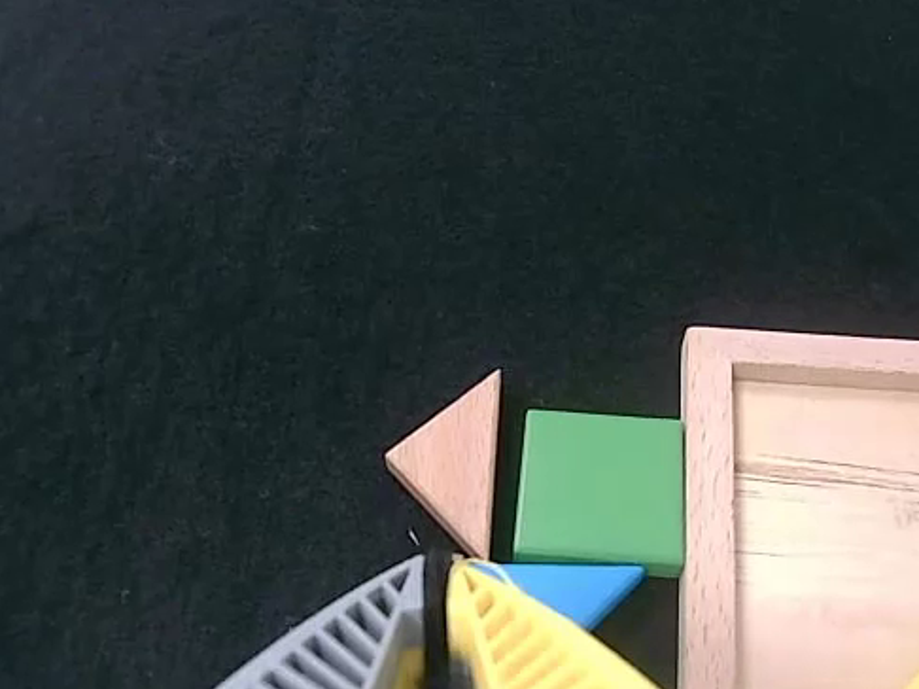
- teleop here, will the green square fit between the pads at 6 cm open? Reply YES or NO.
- YES.
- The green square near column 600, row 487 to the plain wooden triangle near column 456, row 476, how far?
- ~3.2 cm.
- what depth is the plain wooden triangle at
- ~19.0 cm.
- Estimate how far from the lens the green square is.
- ~18.6 cm.
